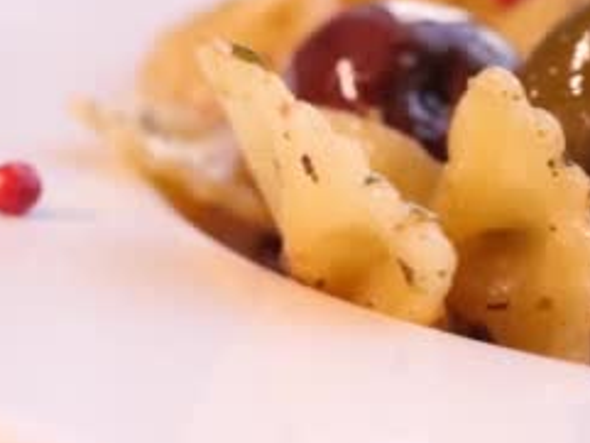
the farfalle pasta at pixel [522, 226] distance from lens: 26.0 cm
point [329, 346] distance from lens: 24.3 cm
the dark purple olive at pixel [397, 64] distance from lens: 29.1 cm
point [150, 331] distance from lens: 24.5 cm
point [192, 290] distance from lens: 25.8 cm
